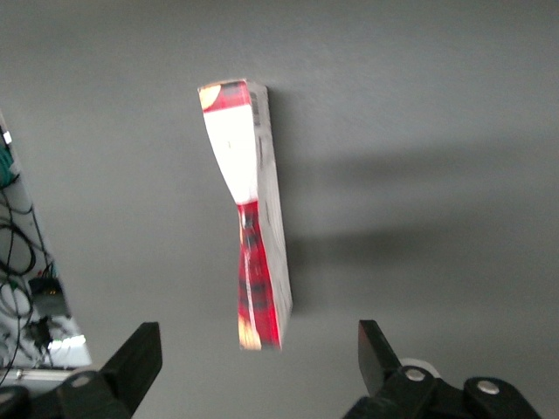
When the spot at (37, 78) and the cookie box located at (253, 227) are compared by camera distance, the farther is the spot at (37, 78).
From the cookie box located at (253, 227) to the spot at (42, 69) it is 31.9 centimetres.
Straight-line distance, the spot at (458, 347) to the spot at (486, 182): 18.3 centimetres.
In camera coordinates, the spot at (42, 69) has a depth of 38.3 centimetres.
